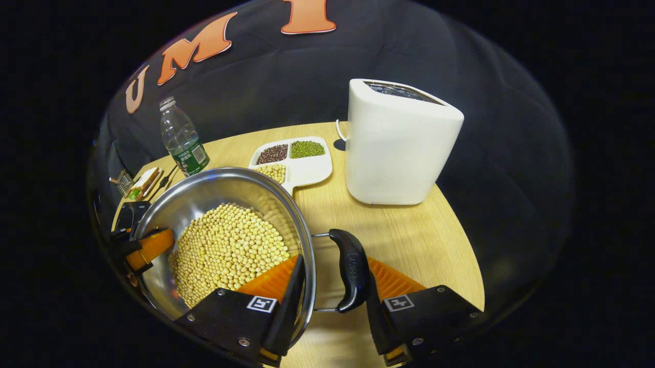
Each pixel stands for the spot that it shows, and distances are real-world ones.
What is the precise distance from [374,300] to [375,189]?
154 millimetres

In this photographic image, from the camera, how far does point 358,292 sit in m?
0.097

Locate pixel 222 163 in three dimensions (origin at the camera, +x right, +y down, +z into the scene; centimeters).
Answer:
(-23.6, -9.6, 33.7)

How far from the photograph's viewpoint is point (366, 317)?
0.436ft

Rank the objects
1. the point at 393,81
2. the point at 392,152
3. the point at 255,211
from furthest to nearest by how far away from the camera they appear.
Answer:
the point at 393,81, the point at 255,211, the point at 392,152

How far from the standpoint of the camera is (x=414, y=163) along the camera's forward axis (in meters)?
0.163

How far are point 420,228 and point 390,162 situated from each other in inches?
4.33

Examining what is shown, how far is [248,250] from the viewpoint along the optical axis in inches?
7.15

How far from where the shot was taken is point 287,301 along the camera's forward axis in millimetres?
76

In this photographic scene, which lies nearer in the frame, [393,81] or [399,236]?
[399,236]

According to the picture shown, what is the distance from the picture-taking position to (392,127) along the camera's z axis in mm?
132

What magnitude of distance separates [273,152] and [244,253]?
245 millimetres

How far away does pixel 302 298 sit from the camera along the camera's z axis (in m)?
0.102

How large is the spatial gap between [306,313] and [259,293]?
0.112ft

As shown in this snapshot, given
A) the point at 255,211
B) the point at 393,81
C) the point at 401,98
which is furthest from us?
the point at 393,81

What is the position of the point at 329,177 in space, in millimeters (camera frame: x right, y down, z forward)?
(10, -42, 276)

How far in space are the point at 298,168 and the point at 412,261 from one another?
0.785 ft

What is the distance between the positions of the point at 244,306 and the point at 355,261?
3.33 inches

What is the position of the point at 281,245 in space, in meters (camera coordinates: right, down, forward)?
(-0.050, 0.060, 0.187)

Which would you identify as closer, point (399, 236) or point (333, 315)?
point (333, 315)

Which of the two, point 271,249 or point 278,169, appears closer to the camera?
point 271,249

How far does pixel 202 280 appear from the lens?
0.147m

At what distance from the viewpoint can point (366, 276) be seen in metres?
0.106
